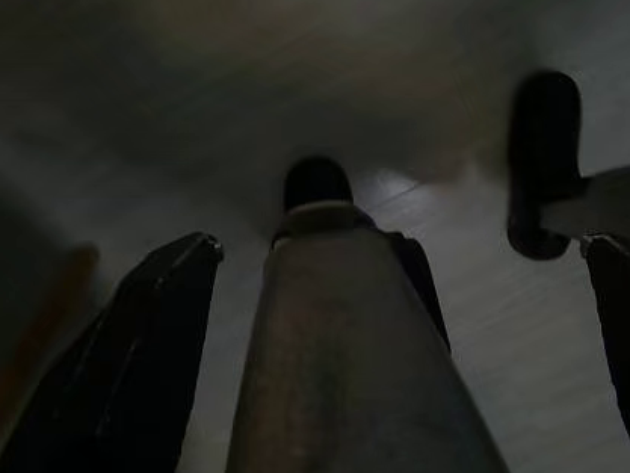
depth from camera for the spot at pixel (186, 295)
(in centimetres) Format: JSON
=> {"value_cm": 9.5}
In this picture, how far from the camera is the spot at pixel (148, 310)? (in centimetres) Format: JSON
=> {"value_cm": 8.4}
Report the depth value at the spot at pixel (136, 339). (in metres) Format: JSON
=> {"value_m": 0.080}
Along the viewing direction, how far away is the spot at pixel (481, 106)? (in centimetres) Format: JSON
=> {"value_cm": 57.9}
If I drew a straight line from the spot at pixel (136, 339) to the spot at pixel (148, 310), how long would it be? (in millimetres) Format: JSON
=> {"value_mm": 5}
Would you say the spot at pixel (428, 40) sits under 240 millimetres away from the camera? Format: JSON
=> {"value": false}
